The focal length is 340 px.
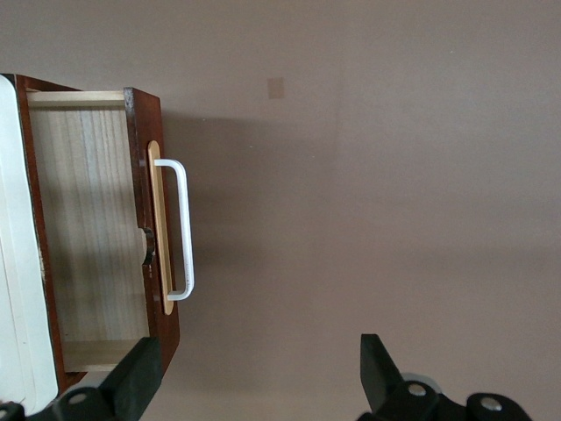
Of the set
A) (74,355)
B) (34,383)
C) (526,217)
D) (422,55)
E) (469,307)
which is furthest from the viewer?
(469,307)

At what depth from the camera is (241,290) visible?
22.59 inches

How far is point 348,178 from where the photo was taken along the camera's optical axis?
528 mm

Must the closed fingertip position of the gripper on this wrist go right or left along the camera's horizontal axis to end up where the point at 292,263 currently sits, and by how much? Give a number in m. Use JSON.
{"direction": "right", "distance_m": 0.027}

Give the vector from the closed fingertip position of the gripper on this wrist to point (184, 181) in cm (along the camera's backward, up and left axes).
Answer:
(-21.7, 9.0, 9.8)

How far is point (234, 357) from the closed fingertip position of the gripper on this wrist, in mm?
489

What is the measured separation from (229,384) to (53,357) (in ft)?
1.087

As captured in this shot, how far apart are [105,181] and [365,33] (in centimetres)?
39.9

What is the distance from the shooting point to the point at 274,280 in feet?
1.864

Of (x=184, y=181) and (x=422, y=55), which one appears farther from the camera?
(x=422, y=55)

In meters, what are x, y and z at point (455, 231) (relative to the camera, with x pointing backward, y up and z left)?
(-0.543, -0.025, -0.276)

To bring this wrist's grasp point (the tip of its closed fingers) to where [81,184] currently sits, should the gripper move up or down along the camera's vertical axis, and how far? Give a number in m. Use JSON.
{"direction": "up", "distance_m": 0.087}

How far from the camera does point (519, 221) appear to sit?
0.537m

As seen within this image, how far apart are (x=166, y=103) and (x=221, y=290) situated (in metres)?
0.311

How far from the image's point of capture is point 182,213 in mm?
386

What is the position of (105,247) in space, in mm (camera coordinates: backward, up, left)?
(-404, -39, 212)

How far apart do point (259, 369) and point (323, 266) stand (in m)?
0.227

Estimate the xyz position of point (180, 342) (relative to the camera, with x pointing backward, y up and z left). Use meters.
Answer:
(-0.599, -0.224, 0.182)

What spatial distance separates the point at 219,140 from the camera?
51.9 centimetres

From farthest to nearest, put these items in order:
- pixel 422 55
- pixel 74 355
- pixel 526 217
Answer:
pixel 526 217
pixel 422 55
pixel 74 355

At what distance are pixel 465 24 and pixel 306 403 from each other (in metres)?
0.666

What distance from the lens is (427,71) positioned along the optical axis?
490 mm

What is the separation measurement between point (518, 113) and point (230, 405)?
68.4 cm

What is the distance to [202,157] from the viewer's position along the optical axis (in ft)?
1.723

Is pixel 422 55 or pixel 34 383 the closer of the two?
pixel 34 383

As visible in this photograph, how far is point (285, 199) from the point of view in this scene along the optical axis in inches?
21.15

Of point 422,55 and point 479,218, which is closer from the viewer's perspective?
point 422,55
